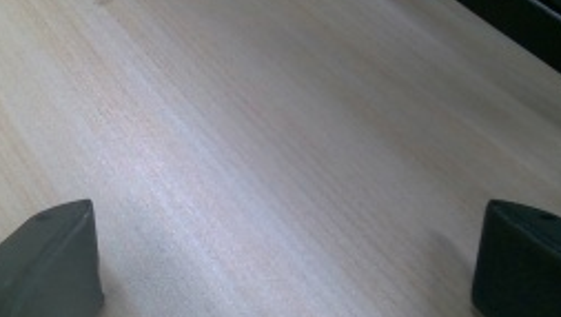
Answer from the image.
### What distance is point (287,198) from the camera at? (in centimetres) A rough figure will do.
11 centimetres.

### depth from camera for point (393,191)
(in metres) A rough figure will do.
0.12 metres.

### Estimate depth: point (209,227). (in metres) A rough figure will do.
0.11 metres.

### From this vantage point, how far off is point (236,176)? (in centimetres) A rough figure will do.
12 centimetres.

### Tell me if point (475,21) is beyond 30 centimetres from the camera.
No.

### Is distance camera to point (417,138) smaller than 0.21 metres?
Yes.

